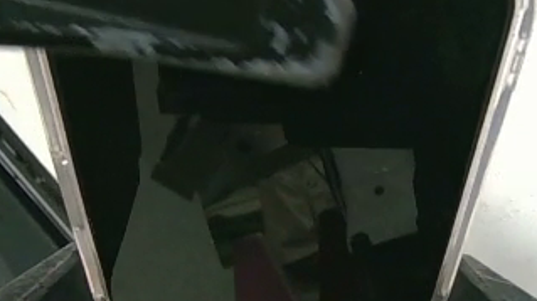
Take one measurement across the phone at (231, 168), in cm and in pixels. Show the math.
Physical span ≈ 7.2 cm
Endpoints: (58, 168), (483, 168)
Span in the image = 483 - 58 = 425 px
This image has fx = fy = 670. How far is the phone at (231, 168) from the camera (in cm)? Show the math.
Distance from the camera = focal length × physical span / span in the image = 670 × 7.2 / 425 = 11.4 cm
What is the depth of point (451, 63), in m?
0.10
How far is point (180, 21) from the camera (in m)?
0.08
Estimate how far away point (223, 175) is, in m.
0.11
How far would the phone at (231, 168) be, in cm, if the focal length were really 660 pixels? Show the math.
Distance from the camera = focal length × physical span / span in the image = 660 × 7.2 / 425 = 11.2 cm
